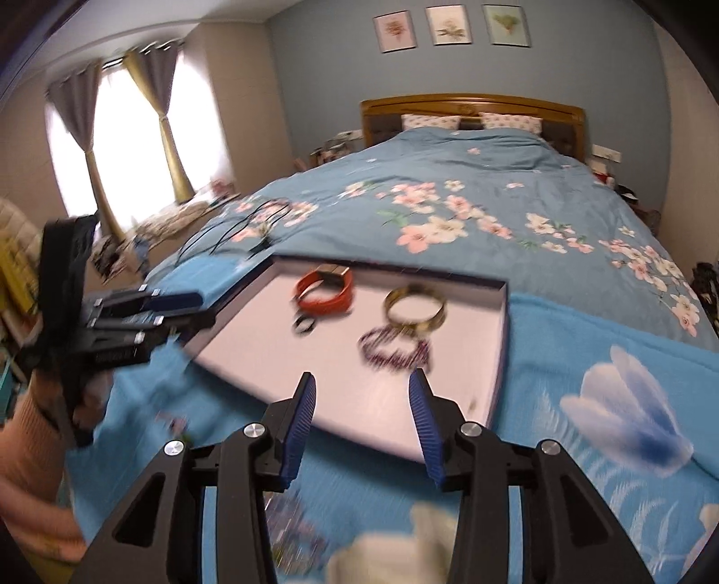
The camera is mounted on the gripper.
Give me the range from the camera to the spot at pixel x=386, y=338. 25.1 centimetres
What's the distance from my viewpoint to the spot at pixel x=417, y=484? 14.9 centimetres
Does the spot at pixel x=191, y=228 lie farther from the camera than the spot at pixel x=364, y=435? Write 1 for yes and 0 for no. 1
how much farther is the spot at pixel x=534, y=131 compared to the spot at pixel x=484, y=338 102.9 centimetres
